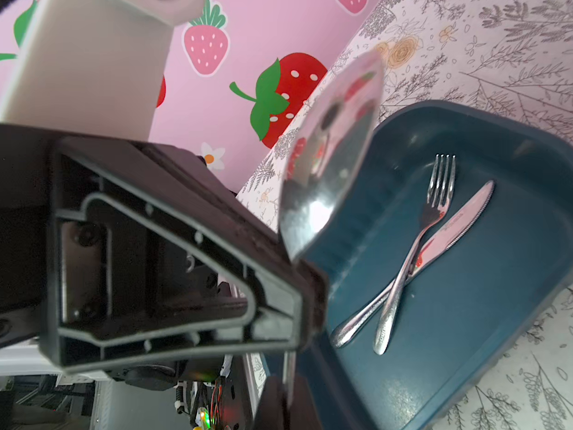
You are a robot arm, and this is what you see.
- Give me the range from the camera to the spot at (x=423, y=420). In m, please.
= 0.163
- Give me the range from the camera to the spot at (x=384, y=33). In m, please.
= 0.408
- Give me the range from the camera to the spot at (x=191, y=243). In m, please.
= 0.078
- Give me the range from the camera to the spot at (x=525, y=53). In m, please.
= 0.259
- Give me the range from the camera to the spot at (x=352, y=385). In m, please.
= 0.269
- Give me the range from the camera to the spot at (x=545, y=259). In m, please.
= 0.199
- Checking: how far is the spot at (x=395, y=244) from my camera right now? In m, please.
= 0.284
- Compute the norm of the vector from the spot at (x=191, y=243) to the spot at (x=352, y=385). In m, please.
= 0.246
